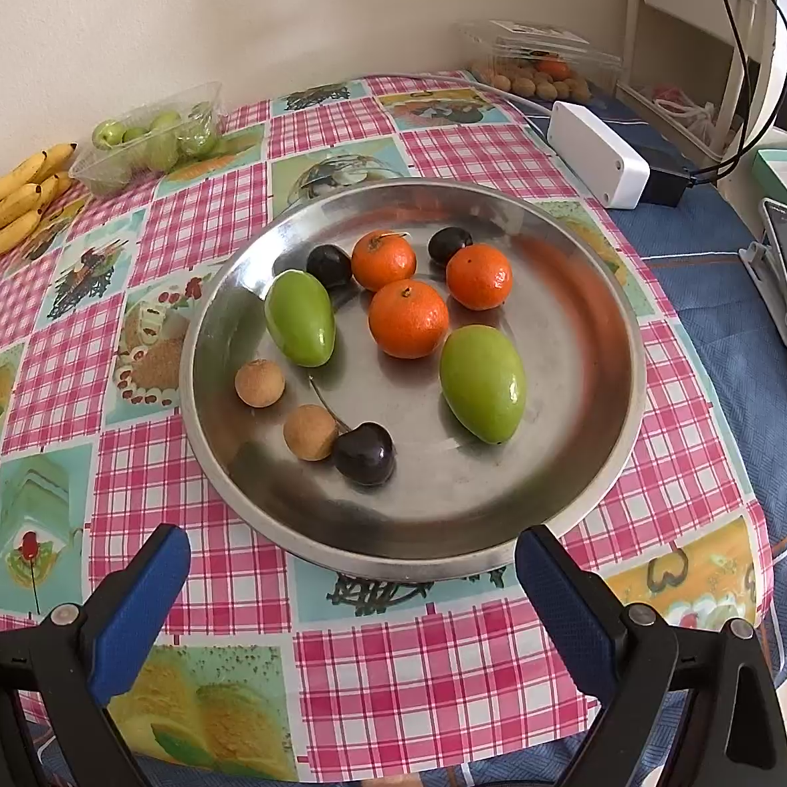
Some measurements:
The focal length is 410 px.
Should I tell someone to clear more table space for the dark cherry at pixel x=364, y=454 than for the metal plate at pixel x=457, y=502?
Options: no | yes
no
Would you advise leaving a smaller empty area for the dark cherry at pixel x=364, y=454 than for the metal plate at pixel x=457, y=502 on a desk?
Options: yes | no
yes
